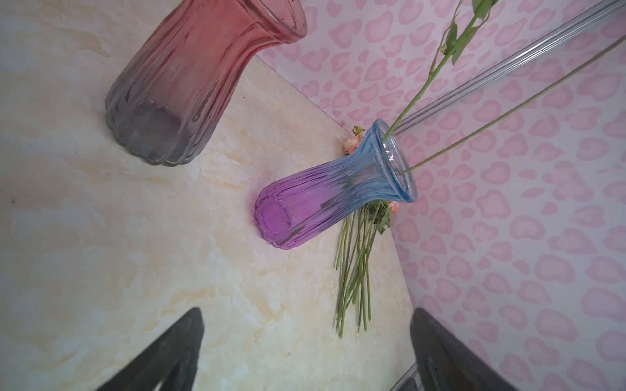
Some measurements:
<question>is pixel [65, 267] further away than 290 mm from cam
Reply YES or NO.</question>
<answer>NO</answer>
<question>Report the depth value at pixel [48, 113]. Use millimeters.</question>
<answer>208 mm</answer>
<question>How far back from the lens is pixel [376, 259]? Use millimeters.</question>
<answer>631 mm</answer>
<question>Which is at a greater distance from the camera, pixel [318, 237] or pixel [559, 165]?</question>
<answer>Pixel [559, 165]</answer>
<question>Find the distance between pixel [409, 150] and the camera. Use millimeters.</question>
<answer>879 mm</answer>
<question>Tell me the distance between the camera and pixel [171, 17]. Use millimeters.</question>
<answer>173 mm</answer>
